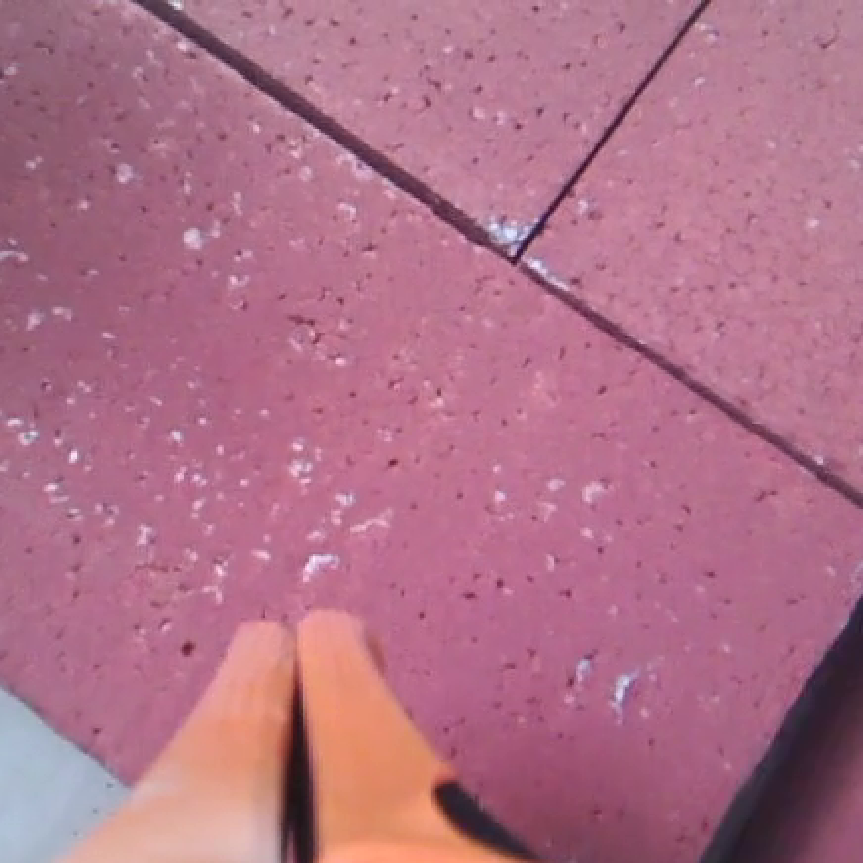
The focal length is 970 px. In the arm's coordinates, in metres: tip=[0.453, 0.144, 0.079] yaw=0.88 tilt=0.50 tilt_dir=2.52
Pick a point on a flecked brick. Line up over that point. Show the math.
Flecked brick: at (64, 335)
Spot straight below the gripper: (307, 657)
Offset right in the picture: about -0.046 m
Offset up in the picture: about 0.057 m
Picture right, in the arm's axes = (cos(yaw), sin(yaw)) = (cos(0.88), sin(0.88)) = (0.637, 0.771)
Picture up, in the arm's axes = (-sin(yaw), cos(yaw)) = (-0.771, 0.637)
Move = offset right * picture right + offset up * picture up = -0.046 * (0.637, 0.771) + 0.057 * (-0.771, 0.637) = (-0.073, 0.001) m
New position = tip + move = (0.453, 0.144) + (-0.073, 0.001) = (0.380, 0.145) m
Distance to move = sqrt((-0.073)^2 + 0.001^2) = 0.073 m
Lined up already (within 0.02 m)? 0.073 >= 0.02, so no
